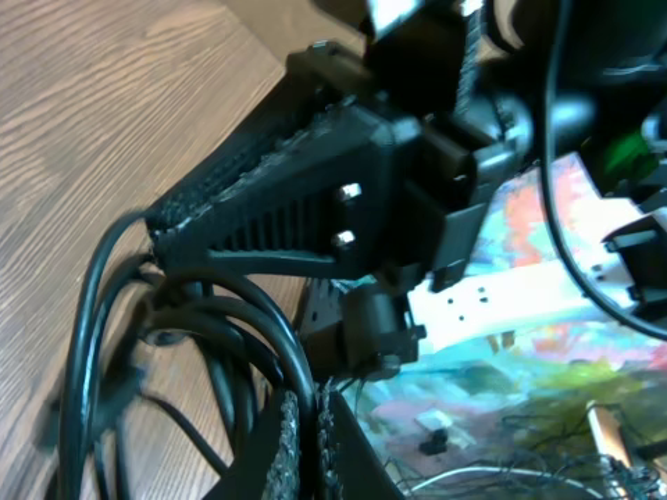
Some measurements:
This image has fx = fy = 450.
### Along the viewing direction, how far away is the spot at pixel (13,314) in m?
about 0.337 meters

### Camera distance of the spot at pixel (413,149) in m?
about 0.147 meters

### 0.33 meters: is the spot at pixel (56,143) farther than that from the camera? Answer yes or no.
yes

